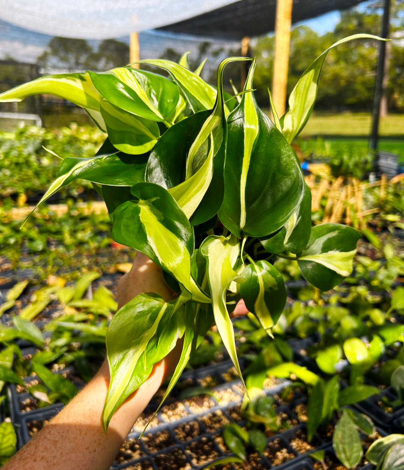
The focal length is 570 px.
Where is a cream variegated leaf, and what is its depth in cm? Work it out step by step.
Position in the image: (220, 284)
Opposite edges: (218, 236), (242, 378)
Size in the image = √((242 - 218)² + (378 - 236)²) = 144 px
Real size ≈ 10.1 cm
Depth = focal length × real size / size in the image = 570 × 10.1 / 144 = 40.0 cm
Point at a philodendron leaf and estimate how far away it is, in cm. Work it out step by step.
Position in the image: (258, 172)
Opposite edges: (253, 62), (263, 235)
Size in the image = √((263 - 253)² + (235 - 62)²) = 173 px
Real size ≈ 12.4 cm
Depth = focal length × real size / size in the image = 570 × 12.4 / 173 = 40.9 cm
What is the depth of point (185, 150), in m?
0.41
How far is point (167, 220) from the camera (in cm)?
38.9
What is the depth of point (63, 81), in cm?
41.7
